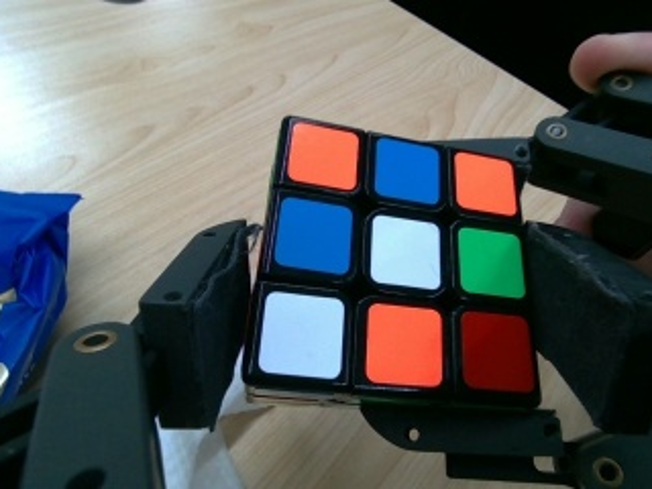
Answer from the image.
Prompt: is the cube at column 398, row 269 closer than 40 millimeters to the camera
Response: No.

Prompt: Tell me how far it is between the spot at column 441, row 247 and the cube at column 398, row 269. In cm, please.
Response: My estimate is 1.0 centimeters.

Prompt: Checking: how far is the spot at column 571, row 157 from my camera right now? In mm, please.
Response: Around 107 millimeters.

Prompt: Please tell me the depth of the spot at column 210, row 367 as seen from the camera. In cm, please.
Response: Looks like 7.5 centimeters.

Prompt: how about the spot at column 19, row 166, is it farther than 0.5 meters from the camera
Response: No.

